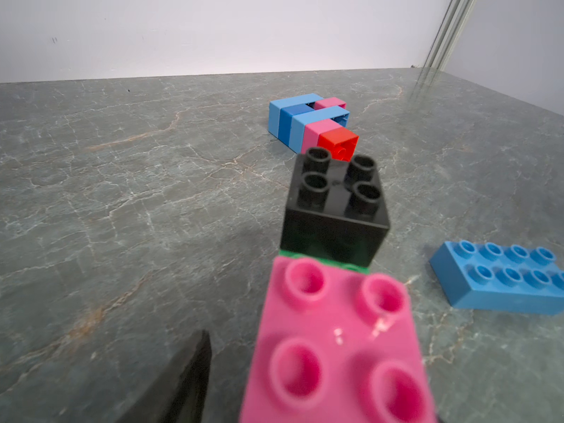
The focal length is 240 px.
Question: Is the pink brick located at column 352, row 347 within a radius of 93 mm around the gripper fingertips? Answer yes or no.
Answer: yes

